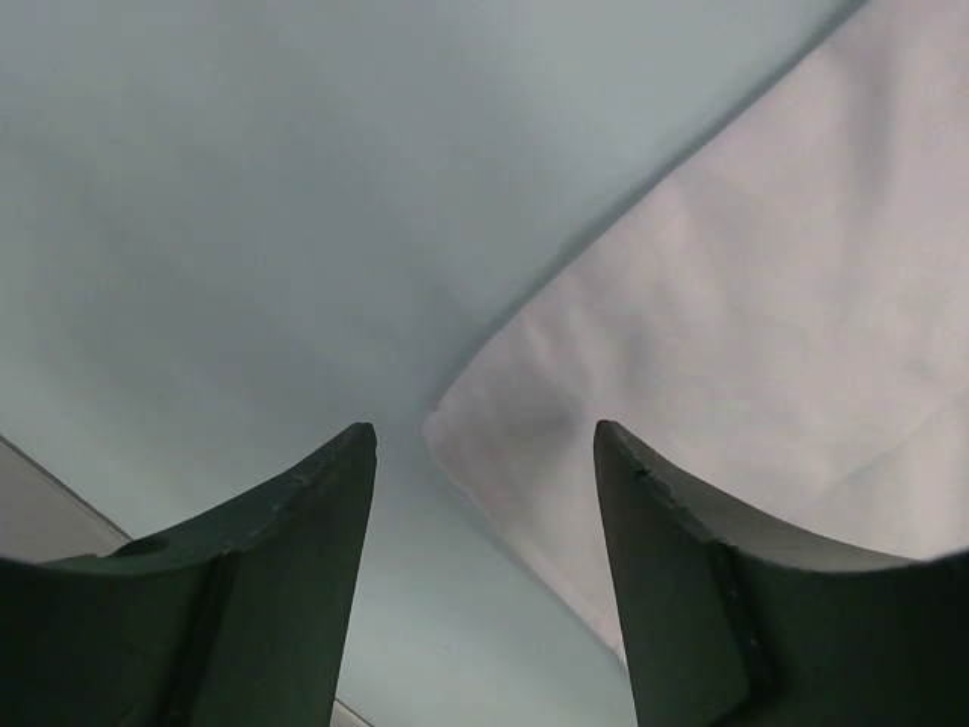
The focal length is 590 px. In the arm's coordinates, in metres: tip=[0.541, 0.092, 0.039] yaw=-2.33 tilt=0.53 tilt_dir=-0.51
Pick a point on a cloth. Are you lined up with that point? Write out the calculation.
Cloth: at (768, 318)
Going straight down, the gripper lands at: (491, 409)
Gap right in the image ≈ 0.069 m
Gap up in the image ≈ 0.029 m
Image right, in the arm's axes = (cos(yaw), sin(yaw)) = (cos(-2.33), sin(-2.33)) = (-0.688, -0.725)
Image up, in the arm's axes = (-sin(yaw), cos(yaw)) = (0.725, -0.688)
Move = gap right × image right + gap up × image up = 0.069 × (-0.688, -0.725) + 0.029 × (0.725, -0.688) = (-0.026, -0.070) m
New position = tip + move = (0.541, 0.092) + (-0.026, -0.070) = (0.515, 0.022) m
Length of the move = √((-0.026)² + (-0.070)²) = 0.075 m
Lined up (within 0.02 m)? 0.075 ≥ 0.02, so no
